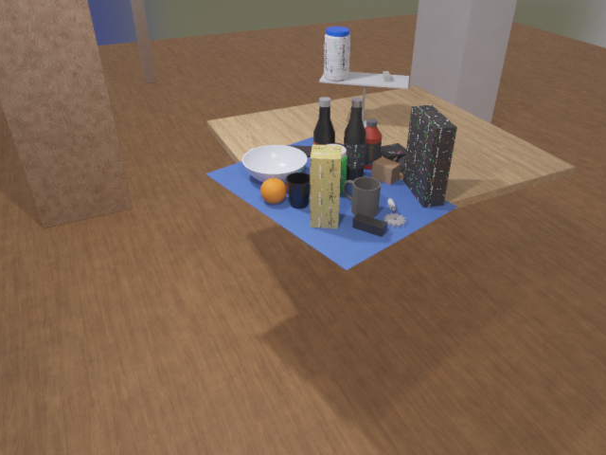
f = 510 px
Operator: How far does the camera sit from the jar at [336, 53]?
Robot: about 1.6 m
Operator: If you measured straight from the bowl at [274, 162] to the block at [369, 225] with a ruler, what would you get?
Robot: about 0.4 m
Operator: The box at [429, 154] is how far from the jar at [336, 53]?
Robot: about 0.5 m
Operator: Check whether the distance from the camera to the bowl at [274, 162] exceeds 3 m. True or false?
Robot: false
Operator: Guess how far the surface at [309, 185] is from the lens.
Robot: about 1.3 m
